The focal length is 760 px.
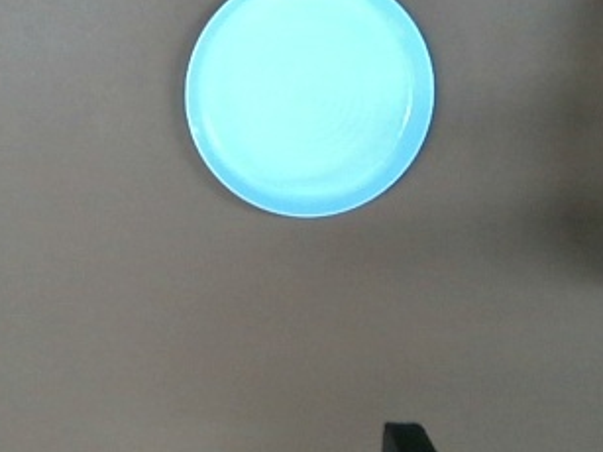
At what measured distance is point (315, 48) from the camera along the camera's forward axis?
0.576 m

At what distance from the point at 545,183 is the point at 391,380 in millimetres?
199

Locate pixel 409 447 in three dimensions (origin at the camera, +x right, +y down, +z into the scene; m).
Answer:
(0.019, 0.040, 0.144)

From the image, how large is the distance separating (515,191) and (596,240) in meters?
0.076

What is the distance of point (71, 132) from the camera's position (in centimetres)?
57.9

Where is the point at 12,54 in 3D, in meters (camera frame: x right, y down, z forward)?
(-0.224, -0.133, 0.562)

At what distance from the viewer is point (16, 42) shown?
0.560 metres

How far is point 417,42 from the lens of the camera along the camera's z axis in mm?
570

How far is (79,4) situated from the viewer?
55.8 cm

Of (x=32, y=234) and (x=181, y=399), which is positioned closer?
(x=32, y=234)

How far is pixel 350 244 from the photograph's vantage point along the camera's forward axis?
618mm

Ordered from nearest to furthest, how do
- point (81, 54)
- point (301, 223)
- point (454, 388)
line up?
point (81, 54) → point (301, 223) → point (454, 388)

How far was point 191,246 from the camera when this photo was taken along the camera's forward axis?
60.8cm

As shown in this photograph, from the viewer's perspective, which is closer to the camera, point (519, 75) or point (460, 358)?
point (519, 75)

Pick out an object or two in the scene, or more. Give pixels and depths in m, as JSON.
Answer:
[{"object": "light blue plate", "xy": [313, 95], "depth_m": 0.584}]

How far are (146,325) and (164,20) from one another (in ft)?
0.803

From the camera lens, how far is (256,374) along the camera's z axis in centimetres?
63.6

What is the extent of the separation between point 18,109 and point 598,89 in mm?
448
